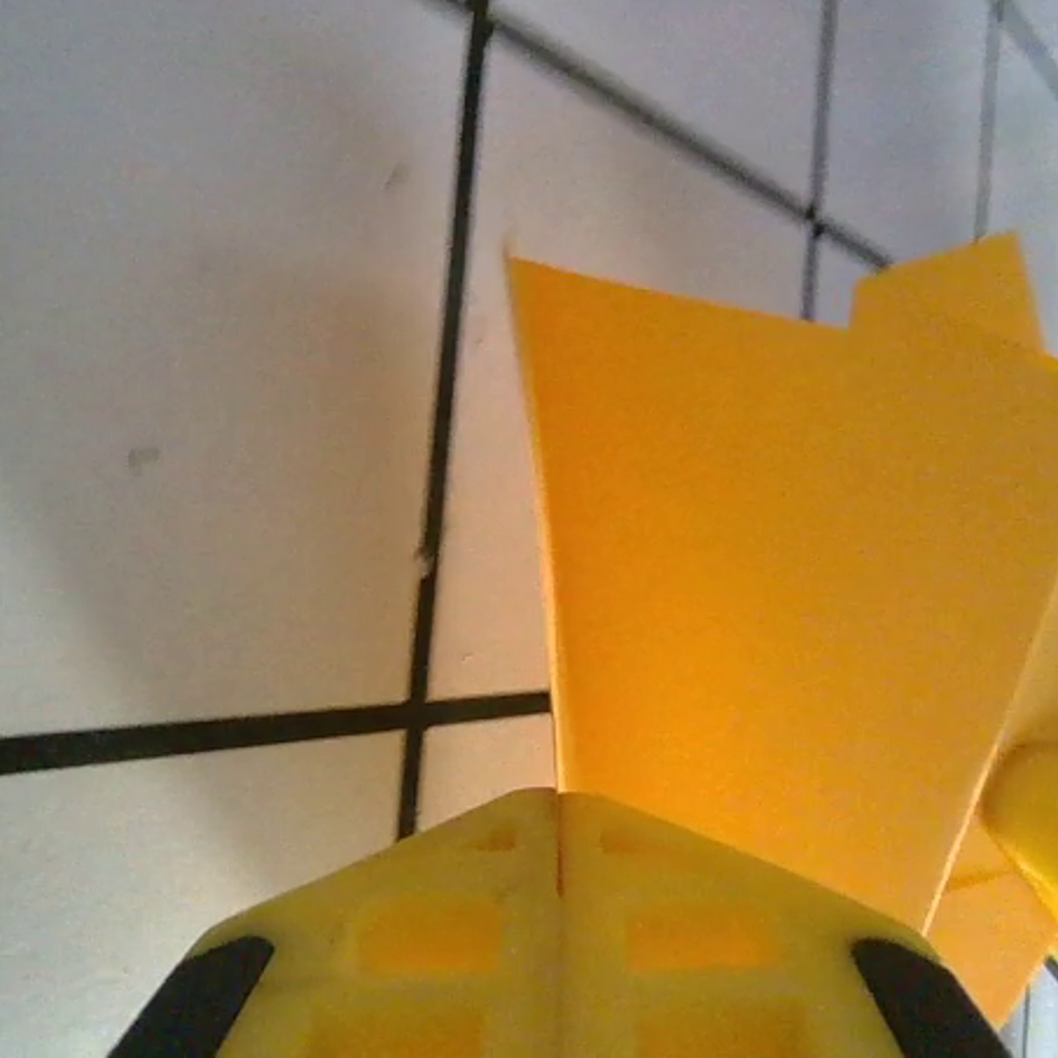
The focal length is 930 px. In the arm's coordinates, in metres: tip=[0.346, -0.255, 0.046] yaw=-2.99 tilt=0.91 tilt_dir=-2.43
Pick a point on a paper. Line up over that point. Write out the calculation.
Paper: at (797, 568)
Spot straight below the gripper: (333, 761)
Gap right in the picture: about 0.043 m
Gap up in the picture: about 0.025 m
Picture right, in the arm's axes = (cos(yaw), sin(yaw)) = (cos(-2.99), sin(-2.99)) = (-0.989, -0.151)
Picture up, in the arm's axes = (-sin(yaw), cos(yaw)) = (0.151, -0.989)
Move = gap right * picture right + gap up * picture up = 0.043 * (-0.989, -0.151) + 0.025 * (0.151, -0.989) = (-0.039, -0.031) m
Goal = tip + move = (0.346, -0.255) + (-0.039, -0.031) = (0.307, -0.286) m
Distance to move = sqrt((-0.039)^2 + (-0.031)^2) = 0.050 m
Lined up before the move (within 0.02 m)? 0.050 >= 0.02, so no
